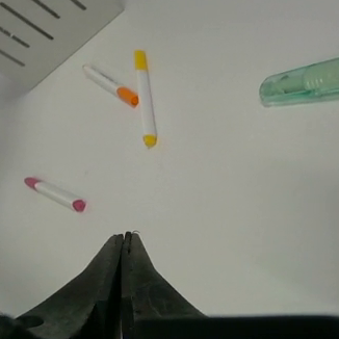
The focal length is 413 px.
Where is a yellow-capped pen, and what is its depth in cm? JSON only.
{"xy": [144, 97], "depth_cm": 41.4}
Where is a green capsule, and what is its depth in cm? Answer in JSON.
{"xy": [321, 77], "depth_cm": 28.5}
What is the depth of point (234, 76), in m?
0.352
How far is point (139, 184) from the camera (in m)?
0.388
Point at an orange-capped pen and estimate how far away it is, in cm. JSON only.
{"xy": [111, 85], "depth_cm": 45.6}
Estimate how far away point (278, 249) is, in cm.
28.0
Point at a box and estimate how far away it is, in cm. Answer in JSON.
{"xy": [34, 1], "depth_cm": 48.4}
